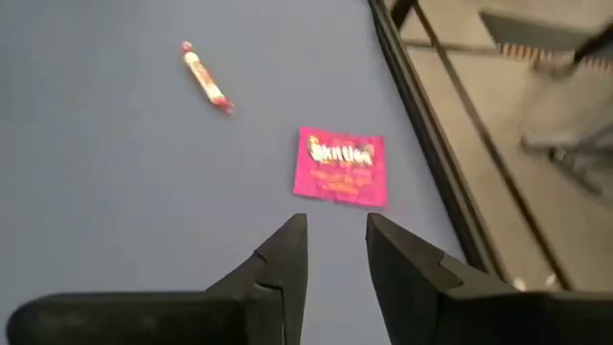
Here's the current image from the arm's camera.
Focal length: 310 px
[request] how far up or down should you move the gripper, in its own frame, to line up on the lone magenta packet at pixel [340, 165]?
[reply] 3.7 cm down
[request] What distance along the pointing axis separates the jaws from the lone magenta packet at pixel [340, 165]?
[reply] approx. 17.4 cm
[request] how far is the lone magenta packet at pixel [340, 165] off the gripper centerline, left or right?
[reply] 1.9 cm right
